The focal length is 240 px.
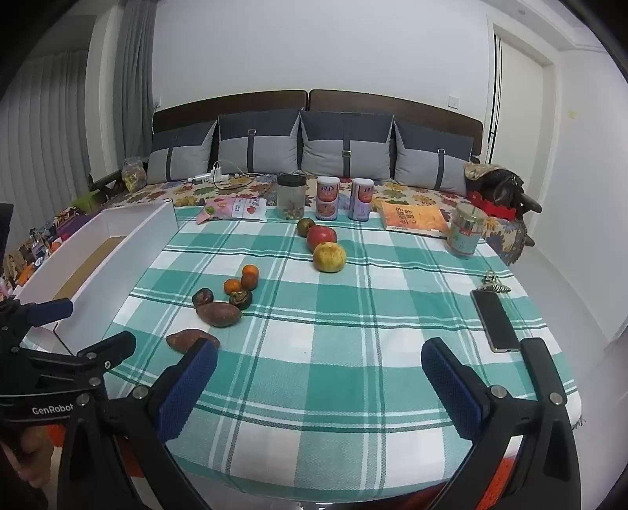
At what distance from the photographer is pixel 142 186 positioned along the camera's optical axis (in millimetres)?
1316

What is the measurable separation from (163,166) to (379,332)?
1719 millimetres

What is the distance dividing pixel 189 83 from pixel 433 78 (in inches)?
71.61

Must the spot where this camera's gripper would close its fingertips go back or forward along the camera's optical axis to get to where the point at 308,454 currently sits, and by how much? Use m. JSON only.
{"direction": "forward", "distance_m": 0.084}

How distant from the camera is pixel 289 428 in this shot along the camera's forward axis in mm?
238

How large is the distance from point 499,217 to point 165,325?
154.2 cm

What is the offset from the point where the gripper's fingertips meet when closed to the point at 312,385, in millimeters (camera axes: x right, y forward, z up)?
(-8, 161, -114)

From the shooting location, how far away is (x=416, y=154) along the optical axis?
127.6 cm

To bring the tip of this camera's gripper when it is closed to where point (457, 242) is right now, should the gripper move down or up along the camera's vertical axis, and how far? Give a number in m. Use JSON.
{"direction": "up", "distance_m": 0.107}

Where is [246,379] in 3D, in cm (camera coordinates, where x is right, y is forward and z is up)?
(-9.5, 28.9, -14.6)

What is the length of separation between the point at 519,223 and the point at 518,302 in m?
0.998

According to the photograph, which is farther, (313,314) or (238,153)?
(238,153)

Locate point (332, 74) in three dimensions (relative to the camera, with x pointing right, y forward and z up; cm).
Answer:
(9.8, 123.5, 131.5)

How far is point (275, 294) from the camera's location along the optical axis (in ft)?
1.408

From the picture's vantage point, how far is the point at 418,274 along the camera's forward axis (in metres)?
0.490

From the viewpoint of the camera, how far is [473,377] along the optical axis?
7.0 centimetres

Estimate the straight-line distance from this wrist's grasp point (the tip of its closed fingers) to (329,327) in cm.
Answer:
25.0

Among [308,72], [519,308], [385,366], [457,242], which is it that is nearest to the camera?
[385,366]

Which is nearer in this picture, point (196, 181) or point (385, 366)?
point (385, 366)

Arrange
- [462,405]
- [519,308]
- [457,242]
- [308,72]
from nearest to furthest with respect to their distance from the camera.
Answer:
1. [462,405]
2. [519,308]
3. [457,242]
4. [308,72]

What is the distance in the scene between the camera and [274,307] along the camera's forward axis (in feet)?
1.322

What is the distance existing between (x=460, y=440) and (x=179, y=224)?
2.758 feet

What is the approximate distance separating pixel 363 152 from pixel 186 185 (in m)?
1.092

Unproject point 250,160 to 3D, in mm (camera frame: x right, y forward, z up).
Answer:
(-415, 1338, 674)

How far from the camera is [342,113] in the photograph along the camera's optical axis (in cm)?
125.2

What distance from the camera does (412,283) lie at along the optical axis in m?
0.465

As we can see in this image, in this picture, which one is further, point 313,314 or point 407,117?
point 407,117
